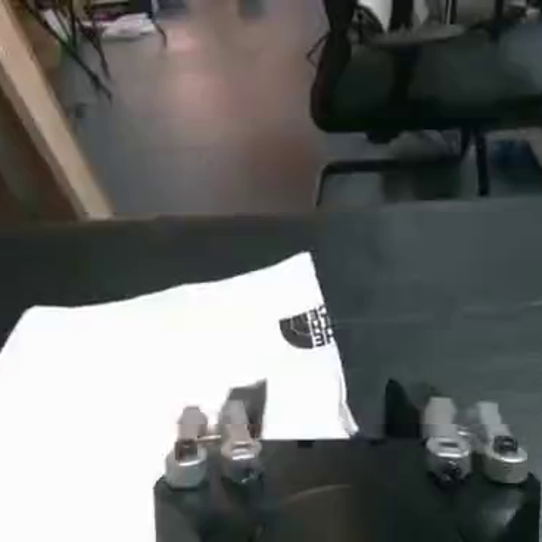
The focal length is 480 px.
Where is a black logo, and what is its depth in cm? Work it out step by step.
Position in the image: (310, 327)
Opposite edges: (284, 338), (329, 323)
Span in pixels = sqrt((329 - 284)**2 + (338 - 323)**2) = 47 px
Physical span ~ 2.5 cm
Depth = focal length * physical span / span in pixels = 480 * 2.5 / 47 = 25.5 cm
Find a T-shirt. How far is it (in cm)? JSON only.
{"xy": [142, 383], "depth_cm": 24.5}
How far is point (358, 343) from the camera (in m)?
0.247
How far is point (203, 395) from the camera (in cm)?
23.5
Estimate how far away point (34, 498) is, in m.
0.206
